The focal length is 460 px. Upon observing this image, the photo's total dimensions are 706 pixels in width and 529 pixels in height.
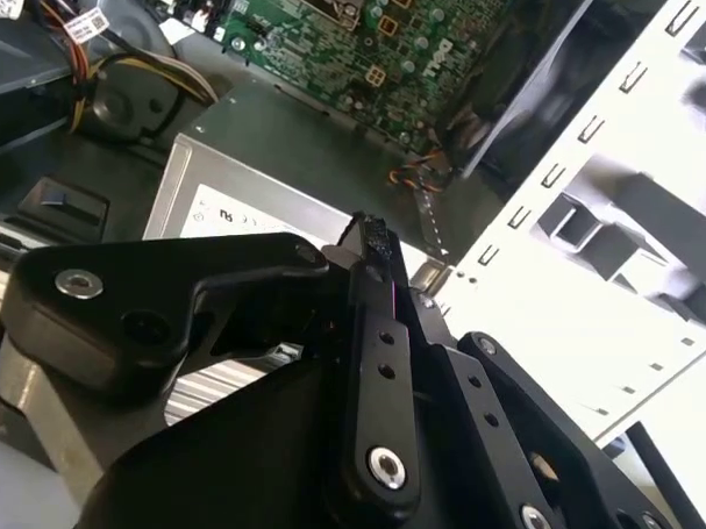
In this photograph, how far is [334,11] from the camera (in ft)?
0.969

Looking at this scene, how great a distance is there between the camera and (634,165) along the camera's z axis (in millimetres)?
359

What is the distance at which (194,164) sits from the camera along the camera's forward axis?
8.10 inches

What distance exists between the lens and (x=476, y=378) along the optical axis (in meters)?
0.093

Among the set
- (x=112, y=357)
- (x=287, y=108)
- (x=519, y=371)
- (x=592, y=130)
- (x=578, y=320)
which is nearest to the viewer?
(x=112, y=357)

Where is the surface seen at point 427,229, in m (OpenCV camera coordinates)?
(0.041, -0.019, 0.253)

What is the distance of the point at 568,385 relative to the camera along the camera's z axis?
19.56 inches

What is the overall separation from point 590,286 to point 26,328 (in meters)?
0.450

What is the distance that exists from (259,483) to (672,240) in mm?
343

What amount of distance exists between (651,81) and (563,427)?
0.473 feet

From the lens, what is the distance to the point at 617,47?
0.173 meters

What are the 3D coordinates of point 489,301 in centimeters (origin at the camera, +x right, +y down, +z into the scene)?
(12.9, 3.5, 43.6)

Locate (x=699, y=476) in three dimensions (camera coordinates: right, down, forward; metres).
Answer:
(1.335, 0.816, 1.752)

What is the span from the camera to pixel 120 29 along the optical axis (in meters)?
0.314

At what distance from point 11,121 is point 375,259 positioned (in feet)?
0.773

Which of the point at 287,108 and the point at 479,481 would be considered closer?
the point at 479,481

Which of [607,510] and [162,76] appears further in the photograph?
[162,76]

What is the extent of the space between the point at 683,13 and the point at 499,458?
17.2 cm

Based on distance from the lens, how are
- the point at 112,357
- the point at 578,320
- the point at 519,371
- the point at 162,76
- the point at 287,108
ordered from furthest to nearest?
1. the point at 578,320
2. the point at 162,76
3. the point at 287,108
4. the point at 519,371
5. the point at 112,357

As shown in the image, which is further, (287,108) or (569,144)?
(287,108)

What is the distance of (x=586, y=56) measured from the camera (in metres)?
0.183

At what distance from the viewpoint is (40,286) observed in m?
0.067

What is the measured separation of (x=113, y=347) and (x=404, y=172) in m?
0.256
